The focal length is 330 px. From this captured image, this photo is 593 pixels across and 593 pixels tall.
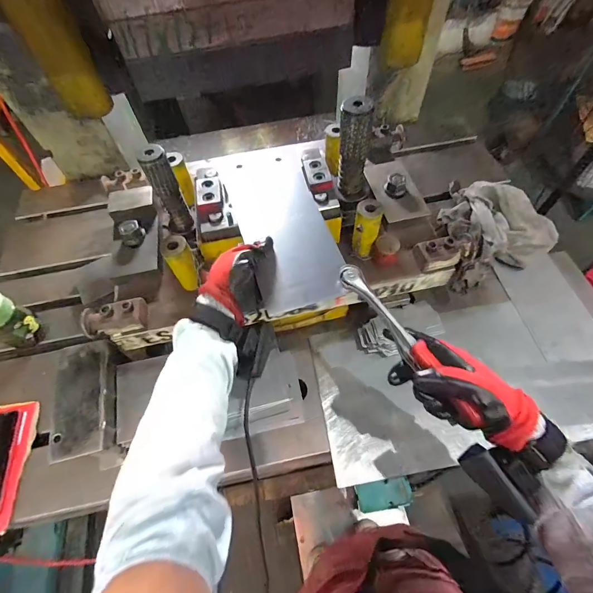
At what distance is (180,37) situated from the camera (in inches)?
12.00

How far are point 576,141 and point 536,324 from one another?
2067mm

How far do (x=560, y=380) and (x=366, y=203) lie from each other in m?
0.466

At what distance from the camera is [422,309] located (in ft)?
1.999

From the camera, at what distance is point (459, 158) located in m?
1.082

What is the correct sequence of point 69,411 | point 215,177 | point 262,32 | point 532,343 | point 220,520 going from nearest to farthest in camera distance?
point 220,520
point 262,32
point 69,411
point 215,177
point 532,343

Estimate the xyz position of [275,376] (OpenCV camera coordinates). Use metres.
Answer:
(-0.035, 0.129, 0.539)

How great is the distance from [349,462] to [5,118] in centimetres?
126.2

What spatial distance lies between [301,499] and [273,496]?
0.341 ft

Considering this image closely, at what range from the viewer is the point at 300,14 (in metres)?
0.309

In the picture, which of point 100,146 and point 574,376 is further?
point 100,146

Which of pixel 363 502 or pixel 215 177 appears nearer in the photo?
pixel 215 177

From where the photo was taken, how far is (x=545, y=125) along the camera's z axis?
215.6 cm

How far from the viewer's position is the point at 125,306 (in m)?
0.505

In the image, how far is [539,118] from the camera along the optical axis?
2.184 metres

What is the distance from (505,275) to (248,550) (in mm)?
1117

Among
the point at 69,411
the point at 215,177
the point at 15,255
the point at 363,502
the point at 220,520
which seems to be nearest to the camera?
the point at 220,520

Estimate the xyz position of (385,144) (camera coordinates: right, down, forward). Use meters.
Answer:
(0.186, -0.320, 0.701)

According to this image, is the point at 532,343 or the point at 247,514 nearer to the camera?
the point at 532,343

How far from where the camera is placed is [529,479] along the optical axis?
30.8 cm

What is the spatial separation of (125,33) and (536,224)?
0.794 meters

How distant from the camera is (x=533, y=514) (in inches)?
12.07

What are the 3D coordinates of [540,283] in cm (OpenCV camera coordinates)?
(51.1, -2.6, 69.8)
